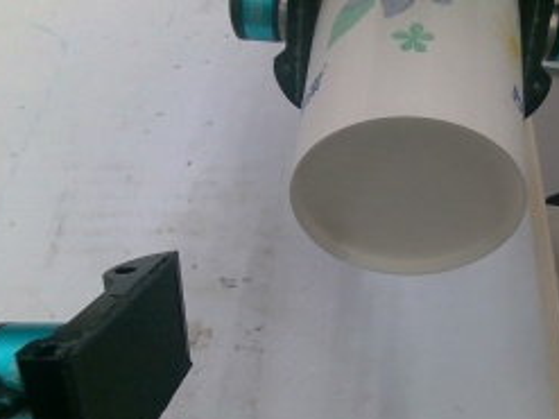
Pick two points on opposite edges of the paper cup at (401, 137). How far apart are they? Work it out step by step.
Physical size ≈ 4.7 cm
Opposite edges: (299, 137), (521, 137)
Size in pixels = 521 − 299 = 222 px
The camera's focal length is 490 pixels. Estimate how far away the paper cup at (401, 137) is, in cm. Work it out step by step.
Distance = focal length × physical size ÷ size in pixels = 490 × 4.7 ÷ 222 = 10.4 cm
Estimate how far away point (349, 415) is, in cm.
22.2
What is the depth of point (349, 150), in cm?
10.1
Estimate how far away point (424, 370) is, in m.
0.233
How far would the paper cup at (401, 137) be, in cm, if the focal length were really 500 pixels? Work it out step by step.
Distance = focal length × physical size ÷ size in pixels = 500 × 4.7 ÷ 222 = 10.6 cm
